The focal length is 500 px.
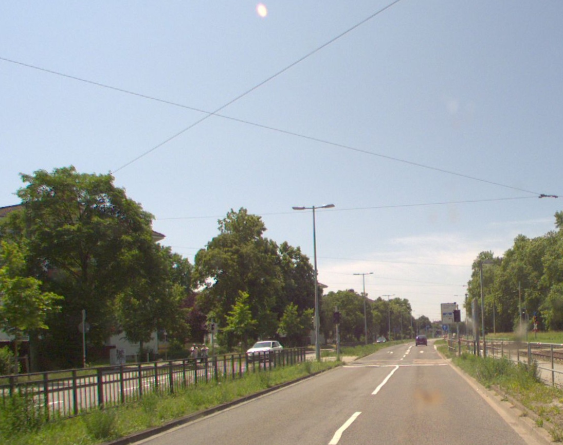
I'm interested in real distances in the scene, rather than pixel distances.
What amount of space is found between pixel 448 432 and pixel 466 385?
688 centimetres

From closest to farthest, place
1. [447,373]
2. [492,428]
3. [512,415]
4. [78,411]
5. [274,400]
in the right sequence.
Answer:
1. [492,428]
2. [512,415]
3. [78,411]
4. [274,400]
5. [447,373]

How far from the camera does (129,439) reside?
780 centimetres

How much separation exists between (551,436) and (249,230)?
60853mm

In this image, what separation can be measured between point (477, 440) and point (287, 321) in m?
58.4

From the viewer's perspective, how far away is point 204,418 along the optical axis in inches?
377

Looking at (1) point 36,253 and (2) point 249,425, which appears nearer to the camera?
(2) point 249,425

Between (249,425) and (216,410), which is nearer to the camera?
(249,425)

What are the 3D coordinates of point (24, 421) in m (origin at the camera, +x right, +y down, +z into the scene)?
(-3.57, 2.86, 7.95)

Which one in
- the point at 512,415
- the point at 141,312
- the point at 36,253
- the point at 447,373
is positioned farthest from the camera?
the point at 141,312

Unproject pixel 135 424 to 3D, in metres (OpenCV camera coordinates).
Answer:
(-2.35, 3.29, 8.69)

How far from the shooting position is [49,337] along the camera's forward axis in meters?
34.3

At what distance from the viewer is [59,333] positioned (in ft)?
113

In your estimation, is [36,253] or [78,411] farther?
[36,253]

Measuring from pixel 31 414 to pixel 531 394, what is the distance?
843cm

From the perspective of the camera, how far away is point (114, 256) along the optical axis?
1439 inches

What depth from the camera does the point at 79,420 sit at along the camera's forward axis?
30.9 ft

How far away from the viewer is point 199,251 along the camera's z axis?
192 ft

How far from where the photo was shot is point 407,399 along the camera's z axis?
10493 millimetres

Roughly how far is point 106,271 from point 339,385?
87.3ft

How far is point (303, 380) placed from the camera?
17384mm

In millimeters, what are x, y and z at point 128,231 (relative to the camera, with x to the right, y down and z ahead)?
(-9751, 885, 38270)

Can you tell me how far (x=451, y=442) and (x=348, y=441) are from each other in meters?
1.44
